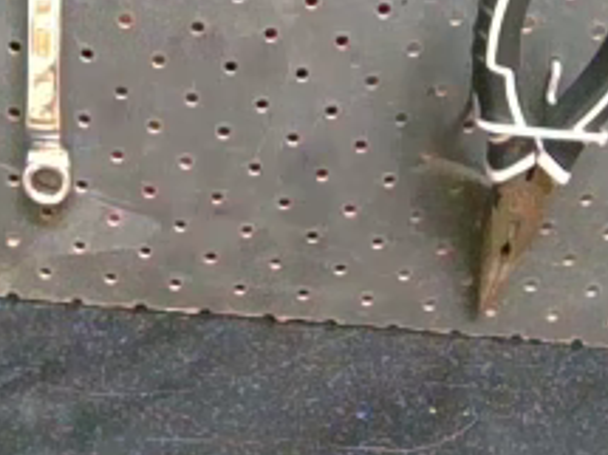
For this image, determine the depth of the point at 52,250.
14.2 inches

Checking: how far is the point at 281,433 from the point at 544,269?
5.1 inches

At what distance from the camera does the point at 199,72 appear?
13.1 inches

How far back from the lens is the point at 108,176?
13.7 inches

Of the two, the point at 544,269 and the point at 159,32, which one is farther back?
the point at 544,269

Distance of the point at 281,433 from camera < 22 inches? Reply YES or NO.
YES

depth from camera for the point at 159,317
14.6 inches

